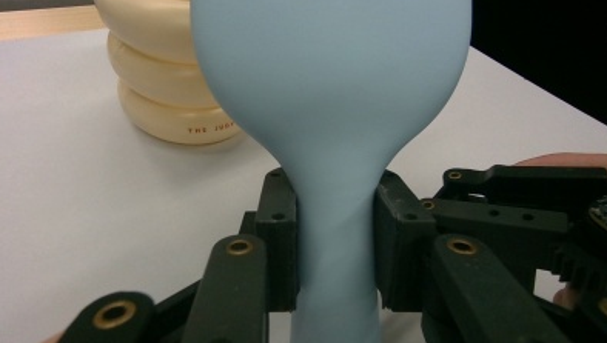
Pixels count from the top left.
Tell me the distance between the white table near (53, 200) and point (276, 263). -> My estimate is 18.6 cm.
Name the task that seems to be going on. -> Gripping a utensil-like object
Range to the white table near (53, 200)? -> The camera is 19.6 cm from the white table near (53, 200).
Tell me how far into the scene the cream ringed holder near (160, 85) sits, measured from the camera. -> 20.0 cm.
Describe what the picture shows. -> A black robotic gripper holds a smooth light blue object with a wide head and narrow neck above a white surface, with a cream ringed object standing behind it.
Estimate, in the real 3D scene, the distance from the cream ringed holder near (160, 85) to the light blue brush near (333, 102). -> Around 15.7 cm, point to point.
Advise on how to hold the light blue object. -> Grip its narrow neck from both sides
